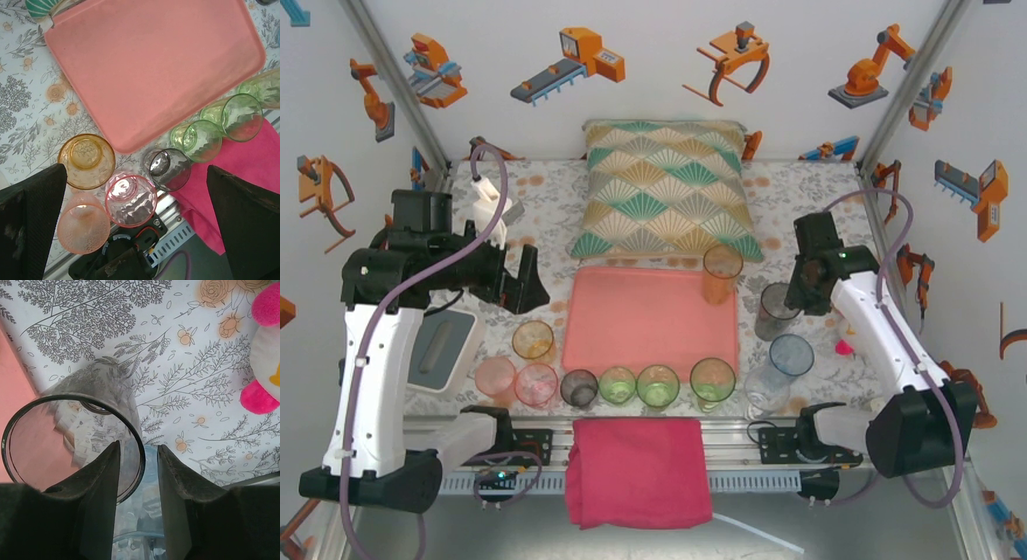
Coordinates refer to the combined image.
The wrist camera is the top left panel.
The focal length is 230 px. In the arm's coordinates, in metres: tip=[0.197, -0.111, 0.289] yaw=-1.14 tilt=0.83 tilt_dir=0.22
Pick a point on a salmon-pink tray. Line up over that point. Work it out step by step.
Salmon-pink tray: pixel (153, 64)
Going straight down, the gripper lands at: (107, 145)
Offset right in the picture ~ 0.095 m
Offset up in the picture ~ 0.145 m
Picture right, in the arm's axes = (cos(yaw), sin(yaw)) = (cos(-1.14), sin(-1.14)) = (0.418, -0.909)
Picture up, in the arm's axes = (-sin(yaw), cos(yaw)) = (0.909, 0.418)
Move = offset right * picture right + offset up * picture up = 0.095 * (0.418, -0.909) + 0.145 * (0.909, 0.418) = (0.172, -0.026) m
New position = tip + move = (0.197, -0.111) + (0.172, -0.026) = (0.369, -0.137) m
Distance to move = sqrt(0.172**2 + (-0.026)**2) = 0.174 m
Lined up before the move (within 0.02 m)? 0.174 >= 0.02, so no
